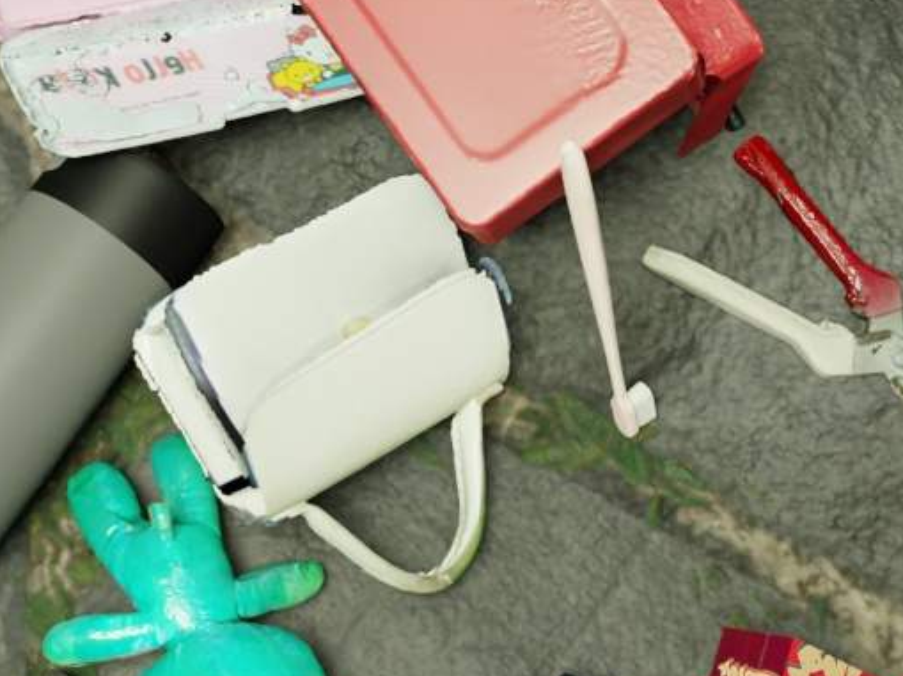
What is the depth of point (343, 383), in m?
0.685
